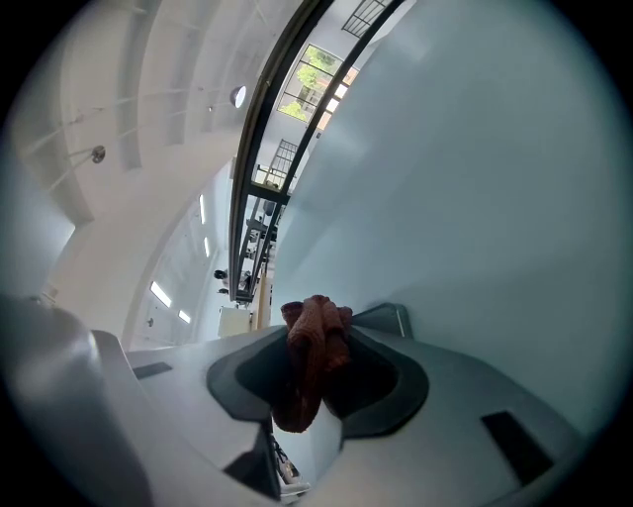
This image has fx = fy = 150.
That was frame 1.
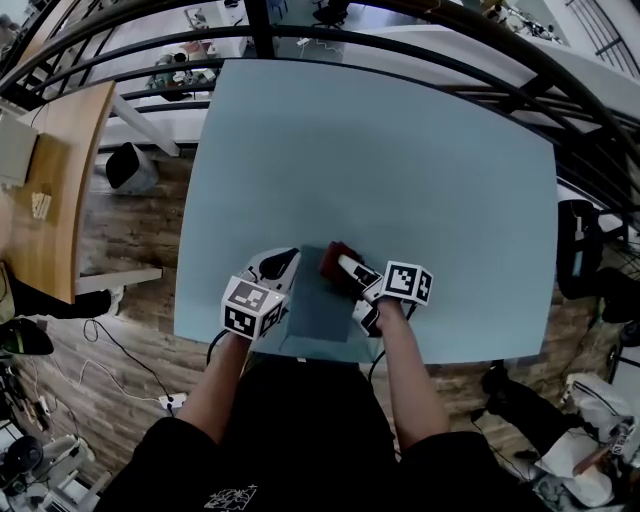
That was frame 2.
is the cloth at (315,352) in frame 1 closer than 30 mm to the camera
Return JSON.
{"result": false}
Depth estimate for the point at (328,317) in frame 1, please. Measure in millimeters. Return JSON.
{"result_mm": 92}
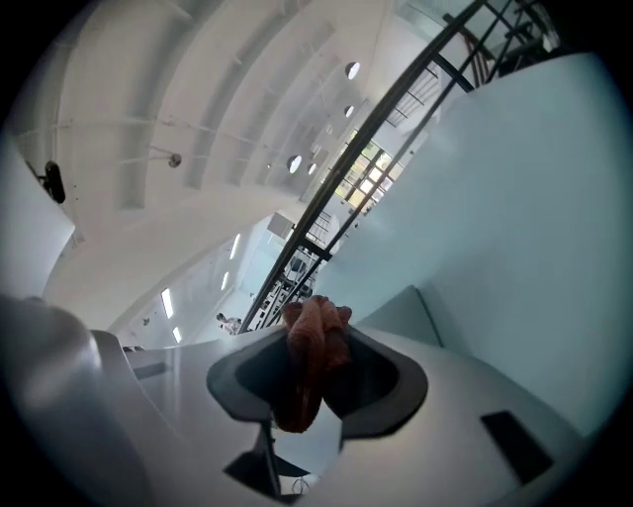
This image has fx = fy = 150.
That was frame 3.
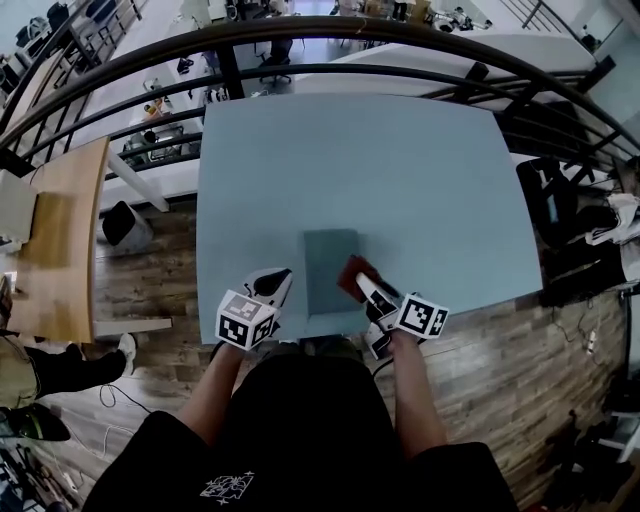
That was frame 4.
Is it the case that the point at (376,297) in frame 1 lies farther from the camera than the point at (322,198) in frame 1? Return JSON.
{"result": false}
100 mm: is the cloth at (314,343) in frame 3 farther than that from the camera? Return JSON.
{"result": false}
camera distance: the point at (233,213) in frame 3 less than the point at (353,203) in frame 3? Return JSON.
{"result": true}
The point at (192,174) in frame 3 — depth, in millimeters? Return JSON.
{"result_mm": 2463}
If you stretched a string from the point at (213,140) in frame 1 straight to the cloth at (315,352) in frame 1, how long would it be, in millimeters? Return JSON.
{"result_mm": 5416}
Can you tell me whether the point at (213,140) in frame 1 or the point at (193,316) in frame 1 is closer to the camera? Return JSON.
{"result": "point at (213,140) in frame 1"}
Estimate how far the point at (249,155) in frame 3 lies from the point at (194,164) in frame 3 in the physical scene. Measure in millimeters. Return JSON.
{"result_mm": 1692}
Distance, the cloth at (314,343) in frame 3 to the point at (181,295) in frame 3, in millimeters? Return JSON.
{"result_mm": 5730}
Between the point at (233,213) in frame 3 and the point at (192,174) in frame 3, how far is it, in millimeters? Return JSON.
{"result_mm": 1308}
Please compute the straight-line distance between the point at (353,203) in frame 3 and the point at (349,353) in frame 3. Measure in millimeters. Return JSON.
{"result_mm": 7300}
